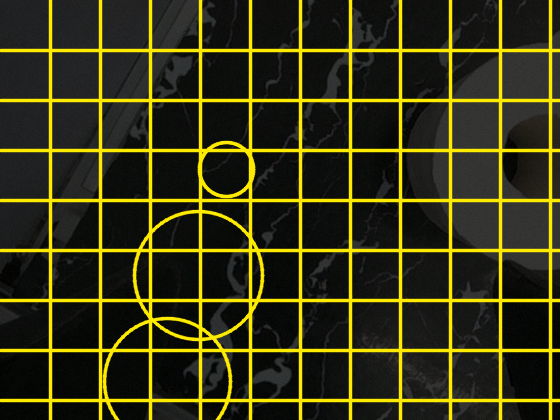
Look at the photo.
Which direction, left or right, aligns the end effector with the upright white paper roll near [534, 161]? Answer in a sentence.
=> For alignment with the upright white paper roll near [534, 161], the direction of travel is right.
